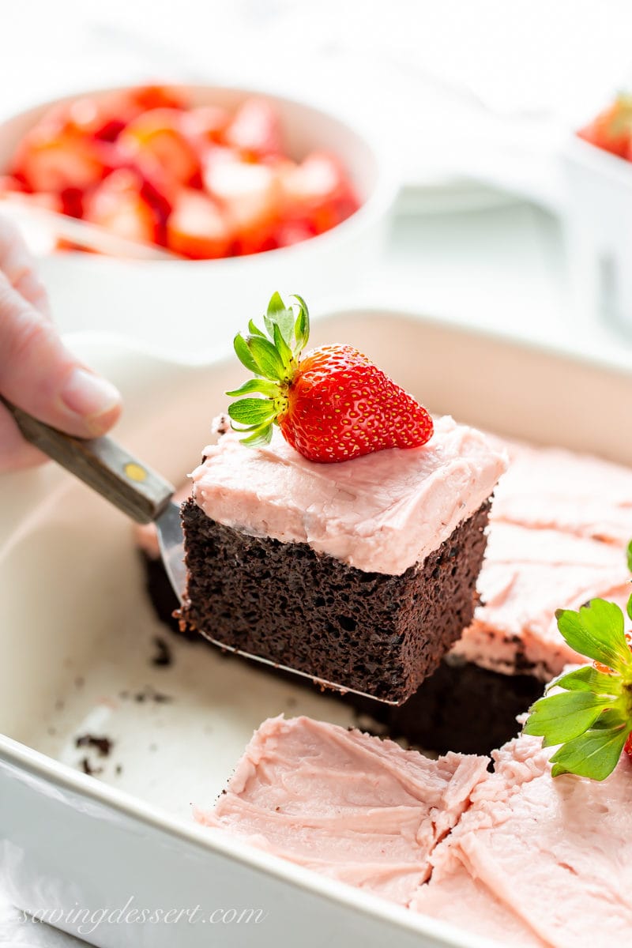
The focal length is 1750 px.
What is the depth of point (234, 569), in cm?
44.0
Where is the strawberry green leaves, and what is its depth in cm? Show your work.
Pixel: (268, 366)
Edge pixels: (246, 442), (293, 297)
Apparent size = √((293 − 246)² + (442 − 297)²) = 152 px
Physical size ≈ 3.6 cm
Distance from the camera = focal length × physical size ÷ apparent size = 1750 × 3.6 ÷ 152 = 41.4 cm
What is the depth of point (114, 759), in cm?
50.2
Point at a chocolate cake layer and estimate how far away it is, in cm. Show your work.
Pixel: (332, 605)
Edge pixels: (189, 588), (471, 619)
Apparent size = √((471 − 189)² + (619 − 588)²) = 284 px
Physical size ≈ 7.1 cm
Distance from the camera = focal length × physical size ÷ apparent size = 1750 × 7.1 ÷ 284 = 43.8 cm
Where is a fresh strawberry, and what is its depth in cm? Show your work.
Pixel: (319, 393)
Edge pixels: (236, 350), (423, 442)
Apparent size = √((423 − 236)² + (442 − 350)²) = 208 px
Physical size ≈ 5.0 cm
Distance from the camera = focal length × physical size ÷ apparent size = 1750 × 5.0 ÷ 208 = 42.1 cm
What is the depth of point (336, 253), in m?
0.62
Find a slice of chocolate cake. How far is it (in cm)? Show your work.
Pixel: (340, 556)
Edge pixels: (189, 568), (485, 539)
Apparent size = √((485 − 189)² + (568 − 539)²) = 297 px
Physical size ≈ 7.3 cm
Distance from the camera = focal length × physical size ÷ apparent size = 1750 × 7.3 ÷ 297 = 43.0 cm
